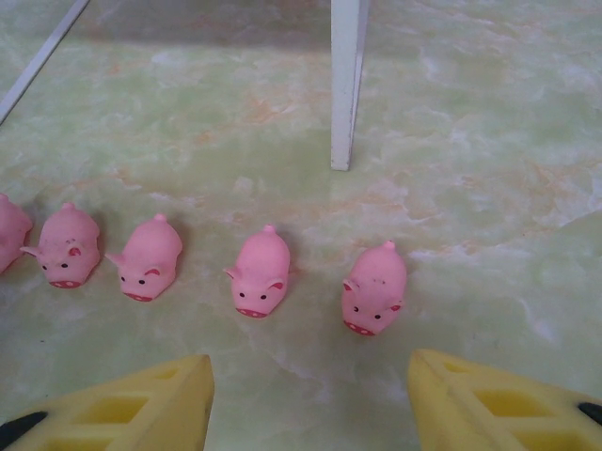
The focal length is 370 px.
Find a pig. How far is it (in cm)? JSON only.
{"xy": [147, 262], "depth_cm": 20.2}
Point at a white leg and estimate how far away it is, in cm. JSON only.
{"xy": [348, 46], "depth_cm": 16.5}
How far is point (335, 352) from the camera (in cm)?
19.8
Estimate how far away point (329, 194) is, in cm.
24.6
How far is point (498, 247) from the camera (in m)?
0.222
